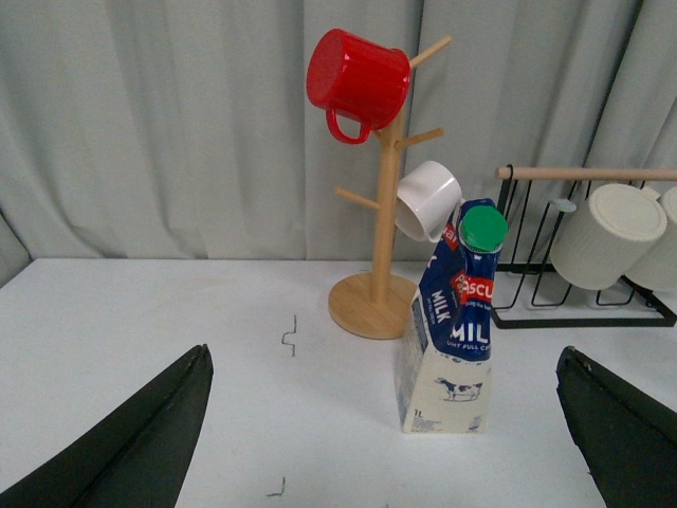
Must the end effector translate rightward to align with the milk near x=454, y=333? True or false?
True.
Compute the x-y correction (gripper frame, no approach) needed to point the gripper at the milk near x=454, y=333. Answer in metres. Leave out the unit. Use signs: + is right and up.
0.075, -0.128
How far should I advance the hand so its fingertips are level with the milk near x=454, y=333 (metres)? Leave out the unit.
0.159
